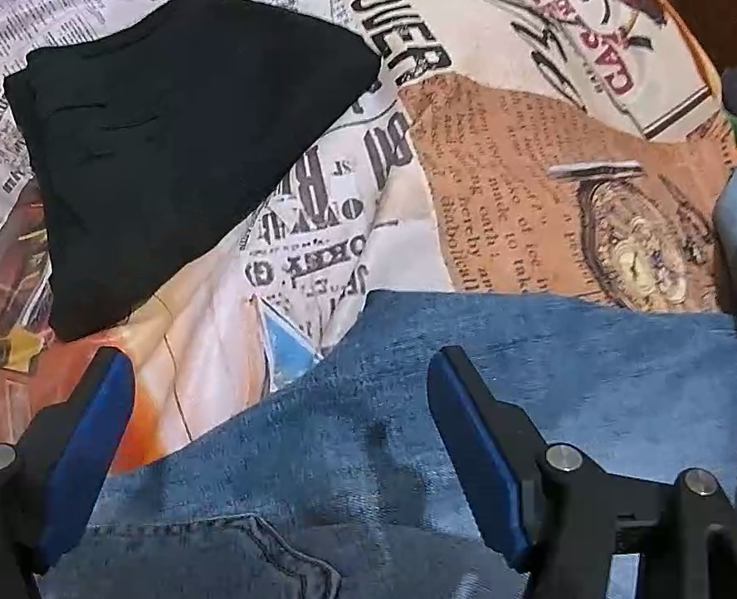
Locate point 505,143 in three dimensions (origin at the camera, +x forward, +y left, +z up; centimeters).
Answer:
(30.9, -9.0, 9.6)

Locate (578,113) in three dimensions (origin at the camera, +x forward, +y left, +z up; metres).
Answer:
(0.349, -0.165, 0.134)

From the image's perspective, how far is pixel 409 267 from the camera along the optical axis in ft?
0.794

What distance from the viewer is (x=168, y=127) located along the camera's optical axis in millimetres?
313

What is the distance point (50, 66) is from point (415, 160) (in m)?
0.298

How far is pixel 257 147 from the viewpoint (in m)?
0.300

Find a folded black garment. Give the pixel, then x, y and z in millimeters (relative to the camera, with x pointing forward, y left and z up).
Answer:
[180, 155], at (301, 119, 91)

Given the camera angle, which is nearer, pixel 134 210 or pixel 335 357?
pixel 335 357

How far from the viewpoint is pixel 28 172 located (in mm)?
295

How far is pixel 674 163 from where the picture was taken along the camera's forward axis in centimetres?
41.8

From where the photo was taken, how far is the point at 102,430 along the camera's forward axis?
0.289 ft

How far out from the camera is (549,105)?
1.100 feet

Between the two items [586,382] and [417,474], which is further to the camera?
[586,382]

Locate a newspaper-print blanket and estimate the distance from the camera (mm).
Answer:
(495, 39), 335 mm

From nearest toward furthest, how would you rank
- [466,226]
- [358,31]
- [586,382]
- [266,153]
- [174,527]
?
[174,527], [586,382], [466,226], [266,153], [358,31]

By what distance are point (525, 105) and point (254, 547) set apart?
310 mm

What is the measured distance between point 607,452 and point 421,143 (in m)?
0.186

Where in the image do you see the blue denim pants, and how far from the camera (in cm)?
(363,479), 18.0 cm

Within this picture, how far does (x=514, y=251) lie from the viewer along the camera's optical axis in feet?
0.858
